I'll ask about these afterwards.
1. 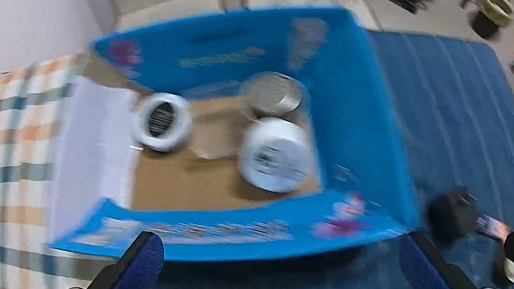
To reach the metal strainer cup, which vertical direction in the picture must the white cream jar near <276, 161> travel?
up

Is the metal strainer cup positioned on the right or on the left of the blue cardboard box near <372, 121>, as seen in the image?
left

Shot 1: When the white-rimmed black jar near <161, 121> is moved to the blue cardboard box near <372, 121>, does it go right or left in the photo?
right

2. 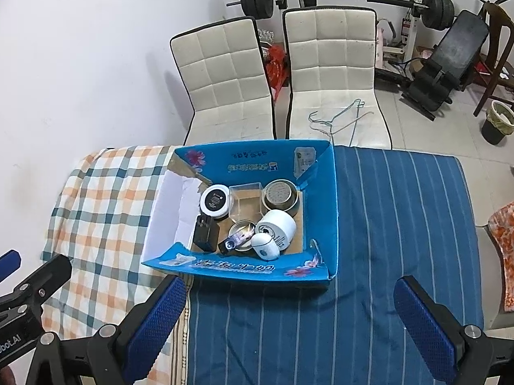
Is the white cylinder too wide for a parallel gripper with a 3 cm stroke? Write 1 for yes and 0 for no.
1

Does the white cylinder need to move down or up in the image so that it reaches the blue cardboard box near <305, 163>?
up

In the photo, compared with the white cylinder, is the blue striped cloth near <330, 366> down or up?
down

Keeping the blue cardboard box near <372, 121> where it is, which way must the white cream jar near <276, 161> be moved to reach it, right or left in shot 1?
right

